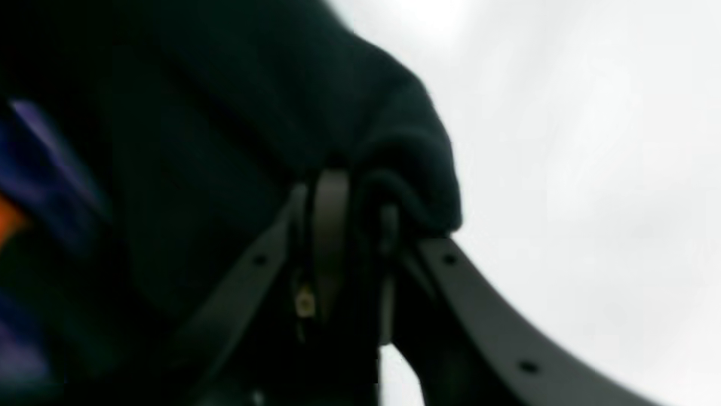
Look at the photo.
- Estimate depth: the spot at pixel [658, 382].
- roughly 0.203 m
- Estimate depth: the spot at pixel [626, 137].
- roughly 0.209 m
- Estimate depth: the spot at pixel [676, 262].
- roughly 0.205 m
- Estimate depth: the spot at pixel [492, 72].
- roughly 0.212 m
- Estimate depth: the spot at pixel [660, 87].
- roughly 0.211 m
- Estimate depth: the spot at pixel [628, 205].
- roughly 0.206 m
